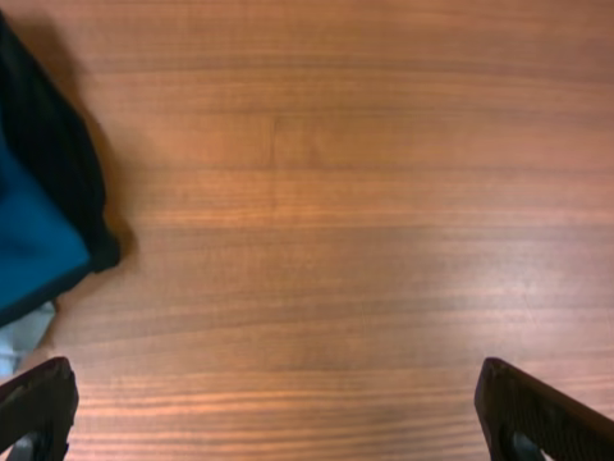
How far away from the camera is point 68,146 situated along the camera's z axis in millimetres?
289

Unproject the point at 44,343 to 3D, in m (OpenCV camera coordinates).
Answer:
(-0.199, 0.086, 0.300)

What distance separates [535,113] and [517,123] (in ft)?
0.082

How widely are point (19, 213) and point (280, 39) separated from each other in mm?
268

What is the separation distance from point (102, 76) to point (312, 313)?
0.885 ft

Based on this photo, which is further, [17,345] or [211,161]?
[211,161]

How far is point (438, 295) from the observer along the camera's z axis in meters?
0.376

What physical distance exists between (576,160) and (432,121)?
15.7cm

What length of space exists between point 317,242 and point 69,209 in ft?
0.634

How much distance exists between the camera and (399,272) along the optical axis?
14.65 inches

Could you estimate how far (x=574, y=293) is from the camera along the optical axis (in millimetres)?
407

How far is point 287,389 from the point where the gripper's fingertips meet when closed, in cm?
25.8

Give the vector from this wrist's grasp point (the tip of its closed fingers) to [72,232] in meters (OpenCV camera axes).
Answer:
(-0.140, -0.033, 0.155)

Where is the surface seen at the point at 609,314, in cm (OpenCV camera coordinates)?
(28.7, 8.0, 41.1)

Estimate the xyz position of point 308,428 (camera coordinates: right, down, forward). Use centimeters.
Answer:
(0.1, 15.9, 33.4)

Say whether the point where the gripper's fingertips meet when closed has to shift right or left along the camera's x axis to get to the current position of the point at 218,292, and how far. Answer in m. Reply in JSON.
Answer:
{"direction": "left", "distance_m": 0.066}

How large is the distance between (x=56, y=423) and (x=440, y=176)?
1.215 feet

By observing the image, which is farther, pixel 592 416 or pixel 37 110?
pixel 37 110

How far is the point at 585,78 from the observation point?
0.452 meters

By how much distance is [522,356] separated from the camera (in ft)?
1.262

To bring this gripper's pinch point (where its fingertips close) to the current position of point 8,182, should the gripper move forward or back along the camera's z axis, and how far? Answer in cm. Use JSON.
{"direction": "forward", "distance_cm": 13.3}

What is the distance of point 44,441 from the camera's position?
3.15 inches

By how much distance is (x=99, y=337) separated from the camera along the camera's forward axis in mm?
310

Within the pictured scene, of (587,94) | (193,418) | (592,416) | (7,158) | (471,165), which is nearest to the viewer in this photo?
(592,416)

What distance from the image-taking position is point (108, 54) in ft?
1.140

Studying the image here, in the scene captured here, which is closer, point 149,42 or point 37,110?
point 37,110

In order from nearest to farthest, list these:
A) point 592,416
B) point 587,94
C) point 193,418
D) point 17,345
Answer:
point 592,416 → point 17,345 → point 193,418 → point 587,94
